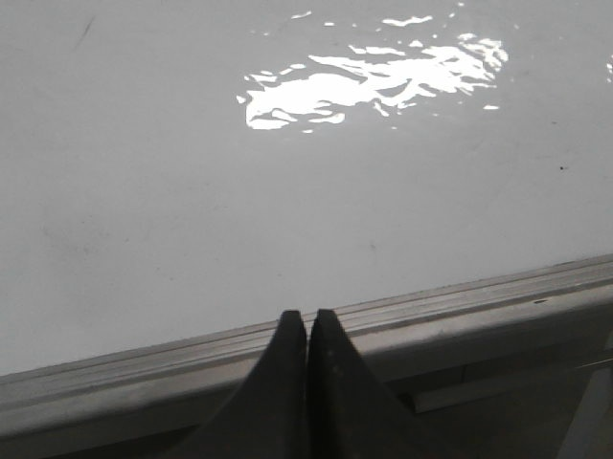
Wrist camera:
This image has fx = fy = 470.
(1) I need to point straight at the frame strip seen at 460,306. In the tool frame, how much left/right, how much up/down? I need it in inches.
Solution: right: 2.2, down: 0.8
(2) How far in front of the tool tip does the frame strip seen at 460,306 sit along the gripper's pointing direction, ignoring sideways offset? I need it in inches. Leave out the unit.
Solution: 2.0
